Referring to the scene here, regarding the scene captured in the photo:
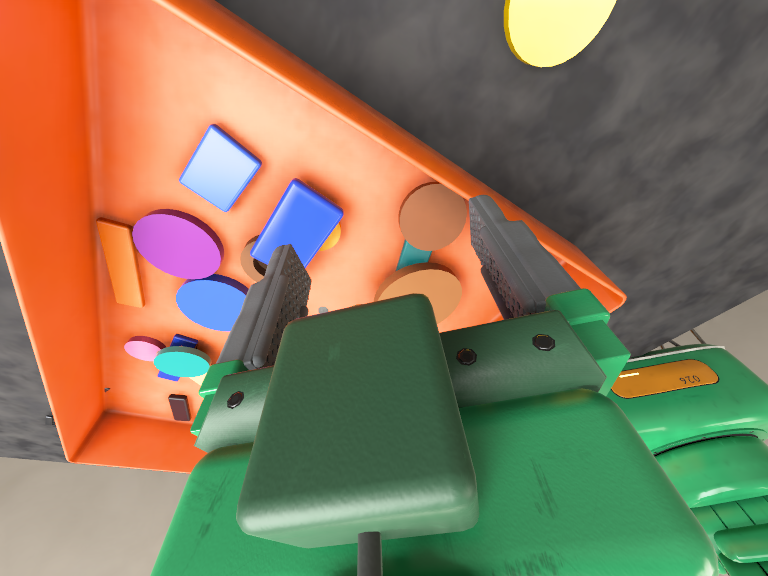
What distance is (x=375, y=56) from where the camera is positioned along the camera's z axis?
21.2 cm

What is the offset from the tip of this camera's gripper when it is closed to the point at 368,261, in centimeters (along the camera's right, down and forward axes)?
(-1.7, -0.6, 17.5)

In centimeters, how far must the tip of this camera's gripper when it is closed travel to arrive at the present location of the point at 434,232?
14.7

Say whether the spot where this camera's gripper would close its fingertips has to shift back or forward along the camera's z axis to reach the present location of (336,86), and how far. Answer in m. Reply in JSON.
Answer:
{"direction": "forward", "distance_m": 0.049}

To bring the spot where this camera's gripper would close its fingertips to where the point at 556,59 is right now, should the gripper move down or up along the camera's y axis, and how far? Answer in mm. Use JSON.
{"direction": "up", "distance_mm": 146}

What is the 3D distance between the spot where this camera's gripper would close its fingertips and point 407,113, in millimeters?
147

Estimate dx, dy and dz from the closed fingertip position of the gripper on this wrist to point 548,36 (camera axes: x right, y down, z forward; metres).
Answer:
(0.119, -0.156, 0.047)

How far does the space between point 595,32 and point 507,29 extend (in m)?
0.064

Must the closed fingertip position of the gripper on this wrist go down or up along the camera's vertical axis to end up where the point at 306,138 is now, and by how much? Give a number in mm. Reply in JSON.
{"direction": "up", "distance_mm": 103}

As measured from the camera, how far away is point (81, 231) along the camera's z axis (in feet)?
0.872

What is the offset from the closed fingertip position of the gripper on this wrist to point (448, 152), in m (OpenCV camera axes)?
(0.060, -0.100, 0.104)

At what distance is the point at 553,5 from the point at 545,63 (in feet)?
0.104

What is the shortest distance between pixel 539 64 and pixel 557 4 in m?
0.032

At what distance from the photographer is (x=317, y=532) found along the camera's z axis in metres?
0.037

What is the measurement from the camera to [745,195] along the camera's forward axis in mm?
309

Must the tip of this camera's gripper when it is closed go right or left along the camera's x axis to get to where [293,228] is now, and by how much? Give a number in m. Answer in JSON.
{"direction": "left", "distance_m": 0.086}

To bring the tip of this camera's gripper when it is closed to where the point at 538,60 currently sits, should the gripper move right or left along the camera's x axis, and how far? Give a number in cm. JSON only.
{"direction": "right", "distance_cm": 11.6}

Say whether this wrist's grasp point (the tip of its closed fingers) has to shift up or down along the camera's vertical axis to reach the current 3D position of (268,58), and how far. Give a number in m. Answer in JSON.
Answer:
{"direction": "up", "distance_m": 0.098}

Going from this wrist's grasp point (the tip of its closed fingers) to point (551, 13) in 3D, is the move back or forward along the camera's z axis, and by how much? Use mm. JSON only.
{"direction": "forward", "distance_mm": 39}

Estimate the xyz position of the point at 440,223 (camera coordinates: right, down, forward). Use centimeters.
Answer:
(5.7, -6.5, 28.5)
